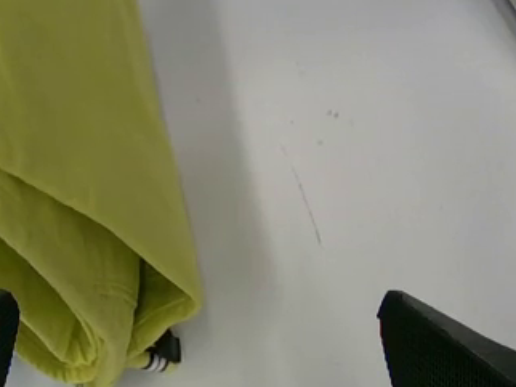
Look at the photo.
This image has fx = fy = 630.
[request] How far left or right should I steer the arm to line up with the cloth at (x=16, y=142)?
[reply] About 0.065 m left, I think.
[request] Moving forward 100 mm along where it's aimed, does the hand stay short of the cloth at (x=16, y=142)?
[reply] No
